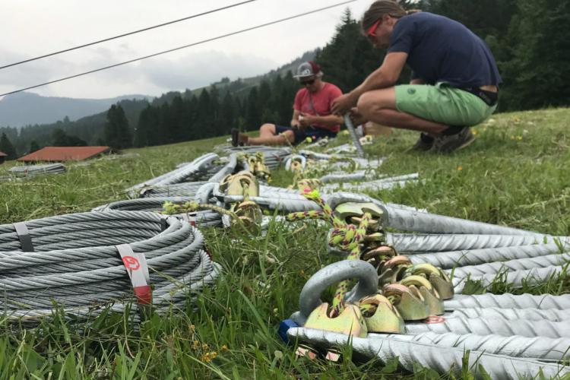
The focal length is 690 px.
<question>Estimate the real-world distance between the hiking shoe located at (453, 141) and the blue t-shirt located at (444, 52).</question>
<answer>About 0.48 meters</answer>
<question>Guess how far the hiking shoe located at (453, 141) is from the lens.</question>
<answer>About 3.68 meters</answer>
<question>distance from camera to the blue t-shirt located at (444, 52)?</question>
<answer>About 3.54 meters</answer>
